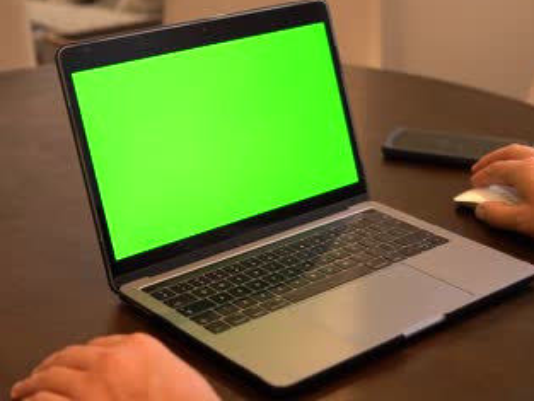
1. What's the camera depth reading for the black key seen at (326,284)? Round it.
1.2 meters
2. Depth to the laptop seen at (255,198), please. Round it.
1.3 meters
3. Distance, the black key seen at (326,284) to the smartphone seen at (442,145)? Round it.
0.4 meters
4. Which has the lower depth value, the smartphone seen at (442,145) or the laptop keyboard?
The laptop keyboard
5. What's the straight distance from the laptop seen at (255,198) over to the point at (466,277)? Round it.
0.2 meters
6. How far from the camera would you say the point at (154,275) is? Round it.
1.2 meters
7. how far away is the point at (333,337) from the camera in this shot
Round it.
1.1 meters
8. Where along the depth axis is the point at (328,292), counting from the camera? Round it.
1.2 meters
